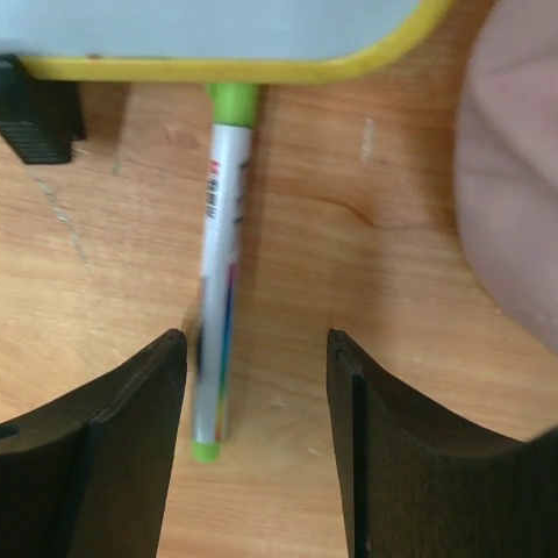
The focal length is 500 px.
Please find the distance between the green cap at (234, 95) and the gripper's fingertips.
69 mm
